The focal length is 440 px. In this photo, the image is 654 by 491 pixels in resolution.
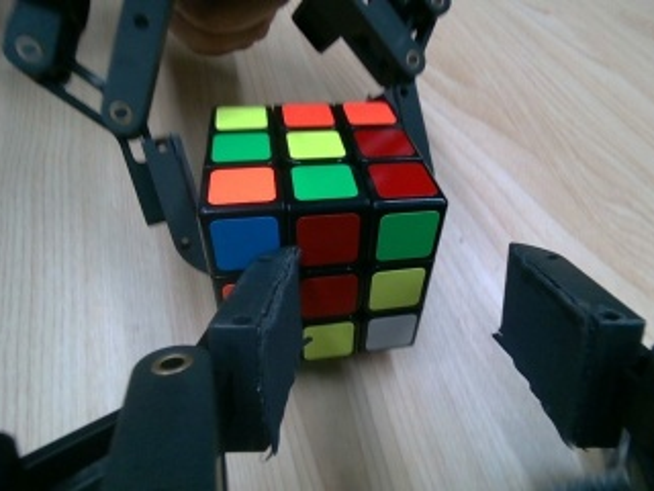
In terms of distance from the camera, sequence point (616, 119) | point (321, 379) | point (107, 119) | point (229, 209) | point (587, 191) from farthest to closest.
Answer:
point (616, 119)
point (587, 191)
point (321, 379)
point (107, 119)
point (229, 209)

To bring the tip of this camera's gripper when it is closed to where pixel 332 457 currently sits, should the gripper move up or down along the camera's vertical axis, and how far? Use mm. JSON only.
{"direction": "down", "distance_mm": 54}

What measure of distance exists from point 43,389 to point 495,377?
0.465ft

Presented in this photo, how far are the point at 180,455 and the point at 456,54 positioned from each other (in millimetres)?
266

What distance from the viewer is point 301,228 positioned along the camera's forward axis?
0.09m

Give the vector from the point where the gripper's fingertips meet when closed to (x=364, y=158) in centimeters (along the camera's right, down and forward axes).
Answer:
(-1.0, -2.7, -1.5)

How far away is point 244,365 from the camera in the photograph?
0.220ft

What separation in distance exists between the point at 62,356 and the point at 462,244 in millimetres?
146

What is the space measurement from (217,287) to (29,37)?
84mm

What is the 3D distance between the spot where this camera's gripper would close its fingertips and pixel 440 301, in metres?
0.06

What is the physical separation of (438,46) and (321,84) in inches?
3.30

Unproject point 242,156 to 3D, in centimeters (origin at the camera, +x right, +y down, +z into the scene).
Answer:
(-1.8, -1.9, 9.6)

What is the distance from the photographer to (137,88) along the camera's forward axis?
0.383 feet

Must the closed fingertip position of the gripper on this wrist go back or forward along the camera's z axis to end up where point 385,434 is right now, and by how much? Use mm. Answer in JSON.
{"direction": "forward", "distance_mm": 23}

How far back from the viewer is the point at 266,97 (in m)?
0.23

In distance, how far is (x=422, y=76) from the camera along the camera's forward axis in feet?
0.80

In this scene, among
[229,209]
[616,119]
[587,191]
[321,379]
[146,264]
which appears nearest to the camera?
[229,209]

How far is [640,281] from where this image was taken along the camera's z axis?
169 millimetres

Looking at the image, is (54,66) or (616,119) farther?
(616,119)

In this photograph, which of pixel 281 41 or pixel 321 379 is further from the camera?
pixel 281 41

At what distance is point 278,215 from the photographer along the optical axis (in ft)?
0.28

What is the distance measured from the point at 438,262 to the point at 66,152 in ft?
0.53

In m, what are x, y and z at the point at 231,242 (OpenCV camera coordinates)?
(-0.018, -0.001, 0.088)

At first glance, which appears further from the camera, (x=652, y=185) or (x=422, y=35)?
(x=652, y=185)

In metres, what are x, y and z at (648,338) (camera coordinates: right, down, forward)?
(0.120, 0.035, 0.155)

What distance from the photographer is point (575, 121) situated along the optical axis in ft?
0.74

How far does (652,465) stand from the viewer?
0.06m
